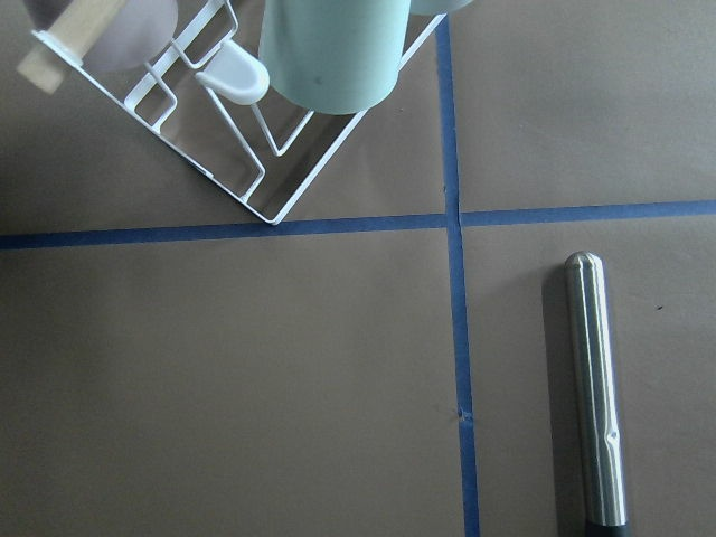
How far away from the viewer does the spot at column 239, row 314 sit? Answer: 13.9 inches
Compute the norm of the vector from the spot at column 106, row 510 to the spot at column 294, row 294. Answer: 7.5 inches
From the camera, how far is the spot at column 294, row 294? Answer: 14.0 inches
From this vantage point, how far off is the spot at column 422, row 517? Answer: 13.6 inches
